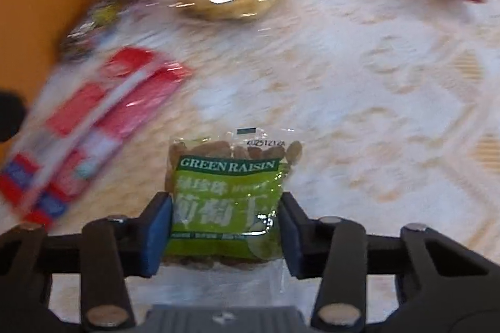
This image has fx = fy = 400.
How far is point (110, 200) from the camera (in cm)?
20.9
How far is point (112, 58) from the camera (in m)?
0.276
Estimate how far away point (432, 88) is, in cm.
22.3
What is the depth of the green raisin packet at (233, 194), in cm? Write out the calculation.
Physical size ≈ 4.1 cm
Edge pixels: (167, 192), (281, 196)
Apparent size = √((281 − 167)² + (196 − 192)²) = 114 px
Depth = focal length × physical size ÷ apparent size = 400 × 4.1 ÷ 114 = 14.4 cm
